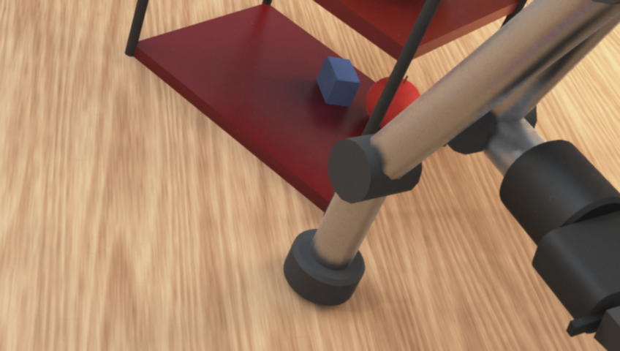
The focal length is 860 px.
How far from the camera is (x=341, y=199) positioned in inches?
28.42

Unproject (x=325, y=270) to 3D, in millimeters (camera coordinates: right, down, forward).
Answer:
(14, 84, 757)

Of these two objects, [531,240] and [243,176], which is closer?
[243,176]

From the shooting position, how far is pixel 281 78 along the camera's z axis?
100.6 cm

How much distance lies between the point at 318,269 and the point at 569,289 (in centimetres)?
25.8

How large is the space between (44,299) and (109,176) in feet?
0.532

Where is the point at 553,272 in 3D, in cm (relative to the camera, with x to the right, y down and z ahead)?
(15.9, 6.3, 56.4)

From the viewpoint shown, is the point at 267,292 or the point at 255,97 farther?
the point at 255,97

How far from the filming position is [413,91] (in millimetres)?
970

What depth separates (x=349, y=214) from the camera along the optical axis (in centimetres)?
72.2

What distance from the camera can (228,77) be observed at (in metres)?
0.970

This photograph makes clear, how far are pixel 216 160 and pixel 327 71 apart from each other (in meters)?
0.198

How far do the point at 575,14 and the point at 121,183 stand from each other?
0.452m

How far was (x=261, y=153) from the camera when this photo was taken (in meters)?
0.897

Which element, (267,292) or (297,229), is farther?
(297,229)

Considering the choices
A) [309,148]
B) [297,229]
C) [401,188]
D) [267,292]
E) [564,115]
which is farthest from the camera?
[564,115]

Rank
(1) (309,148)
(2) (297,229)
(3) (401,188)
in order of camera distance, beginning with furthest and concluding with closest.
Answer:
(1) (309,148), (2) (297,229), (3) (401,188)

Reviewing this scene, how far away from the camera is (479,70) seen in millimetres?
586

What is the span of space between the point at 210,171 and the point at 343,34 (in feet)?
1.270

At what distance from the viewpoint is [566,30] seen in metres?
0.534

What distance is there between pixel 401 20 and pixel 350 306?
264 mm

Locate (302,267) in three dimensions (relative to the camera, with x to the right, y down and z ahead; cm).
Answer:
(-0.7, 8.0, 75.6)

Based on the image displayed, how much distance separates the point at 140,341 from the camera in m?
0.678
